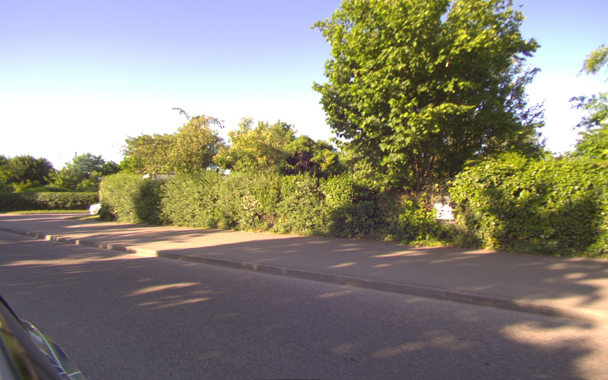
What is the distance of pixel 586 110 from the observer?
24.9ft

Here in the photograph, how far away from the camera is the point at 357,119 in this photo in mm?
8023

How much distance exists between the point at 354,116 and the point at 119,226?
1018cm

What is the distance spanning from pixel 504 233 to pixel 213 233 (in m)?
7.68

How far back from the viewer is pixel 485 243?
277 inches

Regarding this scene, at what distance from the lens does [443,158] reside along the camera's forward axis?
884 cm

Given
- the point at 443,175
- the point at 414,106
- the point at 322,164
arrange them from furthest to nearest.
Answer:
the point at 322,164, the point at 443,175, the point at 414,106

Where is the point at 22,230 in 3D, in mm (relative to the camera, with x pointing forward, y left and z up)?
(12680, 11113, -1608)

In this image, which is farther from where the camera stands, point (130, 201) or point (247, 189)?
point (130, 201)

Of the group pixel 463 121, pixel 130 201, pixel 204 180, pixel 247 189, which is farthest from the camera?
pixel 130 201

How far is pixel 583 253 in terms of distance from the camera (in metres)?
6.04

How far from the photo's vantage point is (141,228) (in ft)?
38.6

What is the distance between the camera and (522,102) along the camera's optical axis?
9.88 m

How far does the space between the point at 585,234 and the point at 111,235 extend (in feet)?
40.5

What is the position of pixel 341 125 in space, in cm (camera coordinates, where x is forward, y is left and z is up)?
(824, -111, 160)

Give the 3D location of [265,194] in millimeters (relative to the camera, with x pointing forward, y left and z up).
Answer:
(10641, 1137, -193)

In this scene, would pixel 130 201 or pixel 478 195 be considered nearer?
pixel 478 195

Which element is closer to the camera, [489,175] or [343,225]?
[489,175]

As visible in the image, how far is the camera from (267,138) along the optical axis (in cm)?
1147

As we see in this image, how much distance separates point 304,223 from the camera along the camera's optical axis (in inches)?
390

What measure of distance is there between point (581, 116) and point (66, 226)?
17.7 meters

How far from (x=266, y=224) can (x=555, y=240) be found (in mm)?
7736

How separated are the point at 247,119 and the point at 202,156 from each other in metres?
2.62
